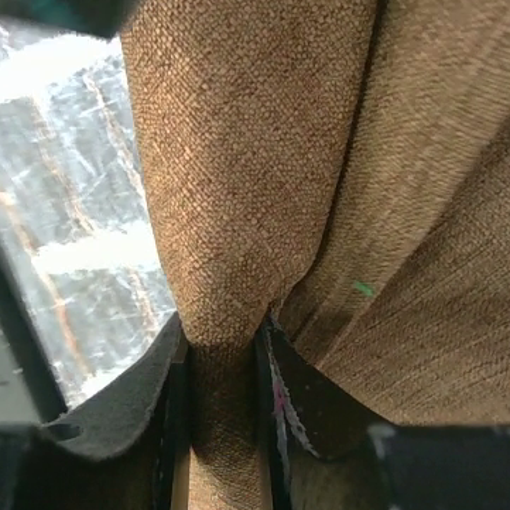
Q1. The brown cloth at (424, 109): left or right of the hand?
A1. Right

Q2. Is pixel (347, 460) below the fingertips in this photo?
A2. Yes

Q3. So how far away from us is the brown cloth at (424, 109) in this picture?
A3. Approx. 10.2 cm

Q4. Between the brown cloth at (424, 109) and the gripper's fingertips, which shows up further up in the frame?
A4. The brown cloth at (424, 109)

